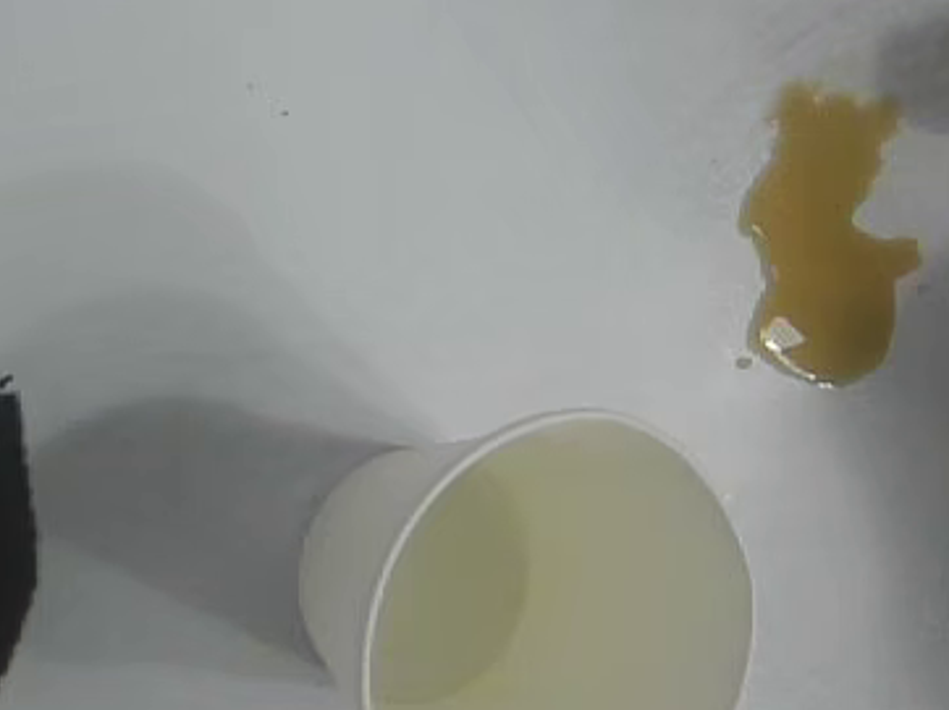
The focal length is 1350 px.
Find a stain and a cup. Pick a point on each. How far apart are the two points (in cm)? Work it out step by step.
Stain: at (821, 326), depth ≈ 35.7 cm
Cup: at (530, 596), depth ≈ 30.3 cm
Difference in the image plane ≈ 9.4 cm
Depth difference = 35.7 − 30.3 = 5.4 cm
Total distance = √(difference in the image plane² + depth difference²) = √(9.4² + 5.4²) = 10.8 cm
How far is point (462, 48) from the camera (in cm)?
32.7
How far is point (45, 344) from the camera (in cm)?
28.1
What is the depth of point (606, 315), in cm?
33.3
